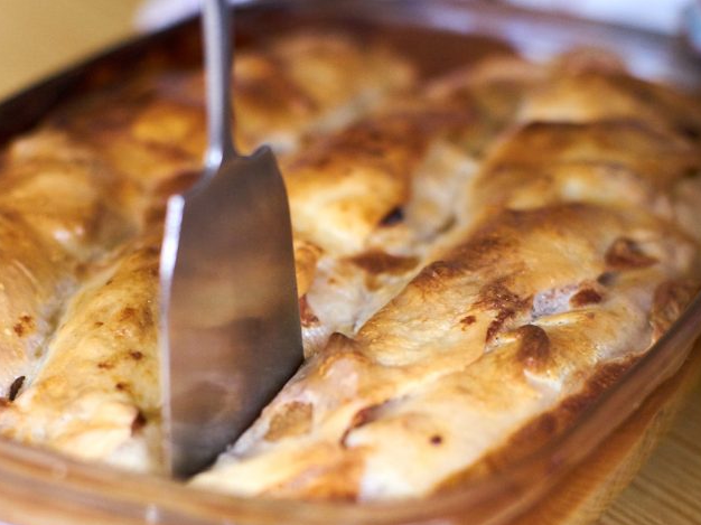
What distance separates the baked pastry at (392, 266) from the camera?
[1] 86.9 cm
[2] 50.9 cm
[2] 50.9 cm
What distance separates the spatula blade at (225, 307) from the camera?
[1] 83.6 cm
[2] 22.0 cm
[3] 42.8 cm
[3] 42.8 cm
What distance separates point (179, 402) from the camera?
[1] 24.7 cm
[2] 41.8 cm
[2] 41.8 cm
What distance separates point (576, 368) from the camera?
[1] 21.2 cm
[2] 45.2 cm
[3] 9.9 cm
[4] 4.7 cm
[2] 45.2 cm
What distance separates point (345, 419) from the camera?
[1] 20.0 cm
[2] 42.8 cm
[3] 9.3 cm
[2] 42.8 cm
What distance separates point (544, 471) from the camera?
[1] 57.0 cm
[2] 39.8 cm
[2] 39.8 cm
